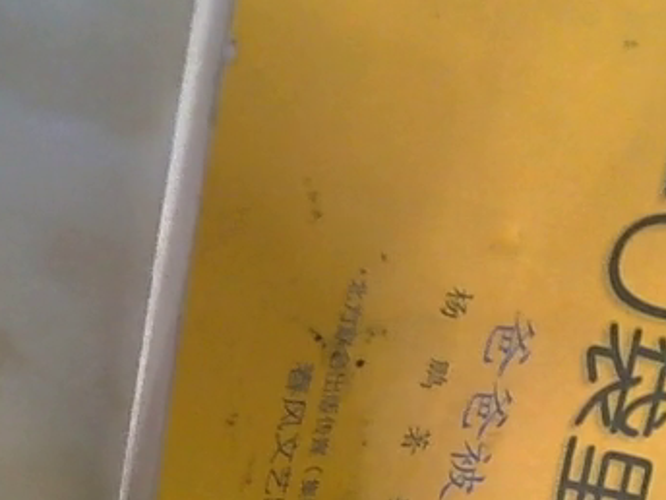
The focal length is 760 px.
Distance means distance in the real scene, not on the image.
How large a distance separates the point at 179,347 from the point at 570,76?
4.8cm

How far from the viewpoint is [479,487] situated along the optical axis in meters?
0.092

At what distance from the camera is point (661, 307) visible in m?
0.096

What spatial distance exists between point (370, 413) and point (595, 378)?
3.0 cm

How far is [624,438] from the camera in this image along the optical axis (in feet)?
0.327

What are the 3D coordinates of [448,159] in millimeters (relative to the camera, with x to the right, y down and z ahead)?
(11, -9, 80)

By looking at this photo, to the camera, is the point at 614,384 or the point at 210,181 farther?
the point at 614,384

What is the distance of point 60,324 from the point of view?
8.1 cm

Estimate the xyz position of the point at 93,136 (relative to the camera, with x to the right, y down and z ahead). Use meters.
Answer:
(-0.025, -0.012, 0.077)

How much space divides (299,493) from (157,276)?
0.029m

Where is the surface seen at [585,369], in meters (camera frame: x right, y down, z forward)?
(0.030, 0.014, 0.094)

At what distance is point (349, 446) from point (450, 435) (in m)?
0.013

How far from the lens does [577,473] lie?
9.8 cm

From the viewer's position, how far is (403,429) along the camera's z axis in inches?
3.37

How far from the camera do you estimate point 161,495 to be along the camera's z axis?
75mm

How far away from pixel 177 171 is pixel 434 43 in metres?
0.029

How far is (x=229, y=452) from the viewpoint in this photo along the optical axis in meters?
0.077

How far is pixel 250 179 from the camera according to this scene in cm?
7.2

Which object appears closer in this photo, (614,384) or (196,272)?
(196,272)

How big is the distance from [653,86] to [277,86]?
0.042 metres
